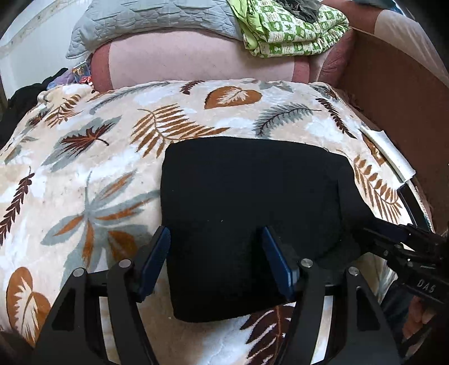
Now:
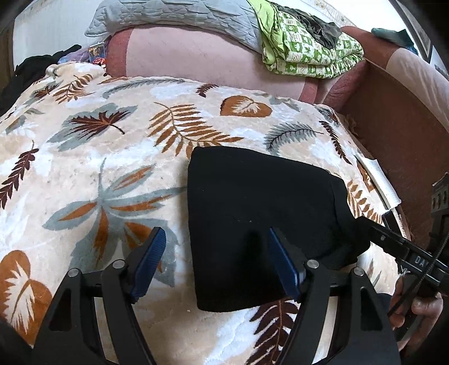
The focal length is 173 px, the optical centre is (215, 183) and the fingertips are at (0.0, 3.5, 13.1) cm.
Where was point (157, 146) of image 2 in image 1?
[138, 151]
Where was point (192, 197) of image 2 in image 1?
[165, 198]
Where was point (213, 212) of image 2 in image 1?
[185, 212]
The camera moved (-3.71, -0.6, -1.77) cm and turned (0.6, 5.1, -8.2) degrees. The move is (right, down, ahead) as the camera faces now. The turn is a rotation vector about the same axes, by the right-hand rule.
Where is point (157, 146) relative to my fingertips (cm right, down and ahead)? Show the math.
Same point in image 1: (138, 151)
Lens distortion: too large to triangulate
Depth by eye ≈ 23.0 cm
Right of the camera ≈ -8.2 cm
Down from the camera ≈ -5.3 cm
Offset = (right, down, depth) - fingertips = (-8.2, -5.3, 23.0) - (0.0, 3.5, 13.1) = (-8.2, -8.8, 9.9) cm
Between the fingers? no
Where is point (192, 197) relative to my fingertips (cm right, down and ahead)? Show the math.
Same point in image 1: (165, 198)
Lens distortion: small
Corrected for the turn = (165, 198) rotated by (-0.6, -5.1, 8.2) degrees = (146, 192)
Disparity in x = 146 - 192 = -46 px
Pixels from centre = 146 - 215 = -69 px
Depth = (focal length · move right - pixels from centre · move ahead) / disparity = (173 · (-3.71) - (-69) · (-1.77)) / (-46) = (-641.83 - 122.13) / (-46) = -763.96 / (-46) = 16.6 cm
Right of the camera = (x - centre x) · depth / focal length = (192 - 215) · 16.6 / 173 = -2.2 cm
Down from the camera = (y - centre y) · depth / focal length = (197 - 183) · 16.6 / 173 = 1.3 cm
Offset = (right, down, depth) - fingertips = (-2.2, 1.3, 16.6) - (0.0, 3.5, 13.1) = (-2.2, -2.2, 3.5) cm
Between the fingers? no
